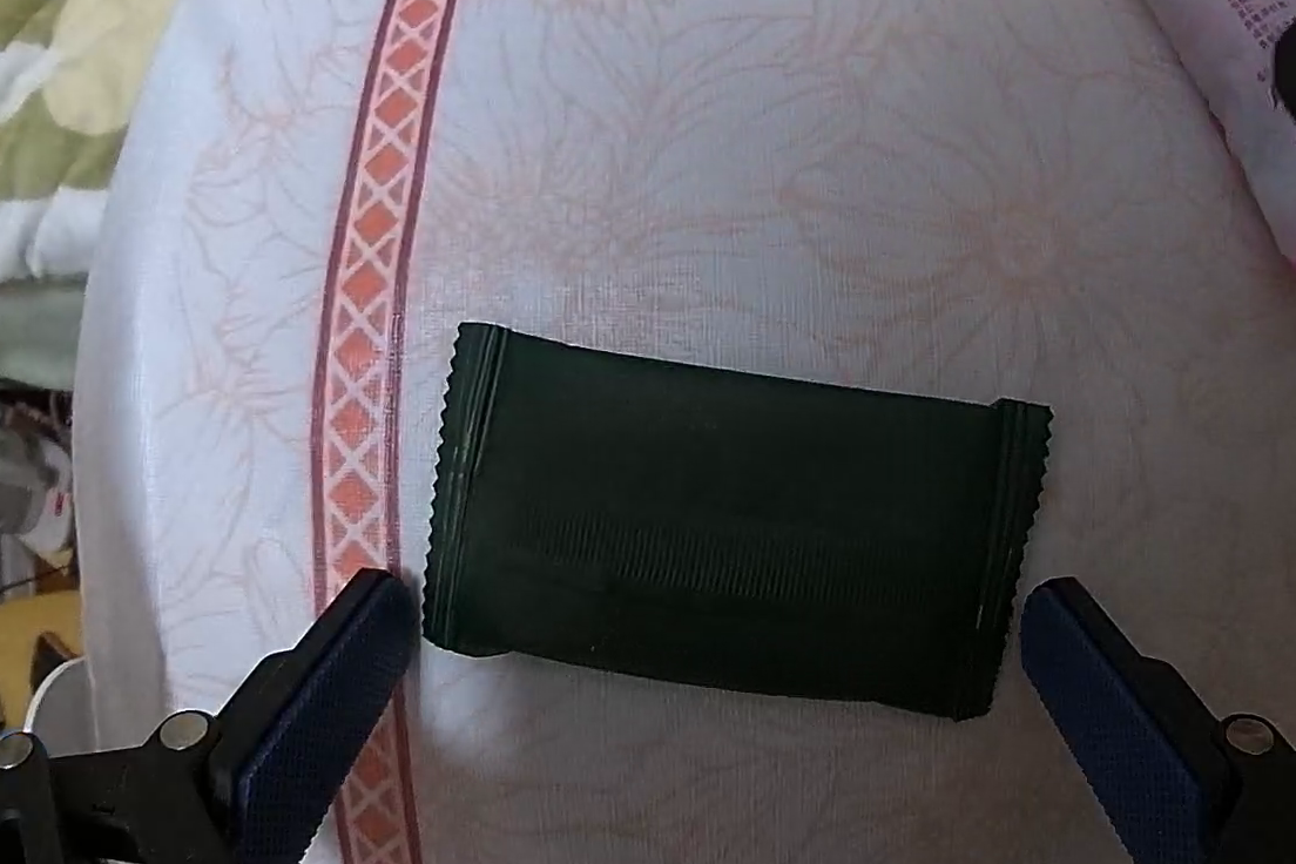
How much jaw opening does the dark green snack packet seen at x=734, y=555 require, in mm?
51mm
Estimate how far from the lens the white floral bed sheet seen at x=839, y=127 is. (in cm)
12.8cm
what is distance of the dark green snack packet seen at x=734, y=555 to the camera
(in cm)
11.0cm
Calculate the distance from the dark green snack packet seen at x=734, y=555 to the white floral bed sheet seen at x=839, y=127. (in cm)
7.9cm
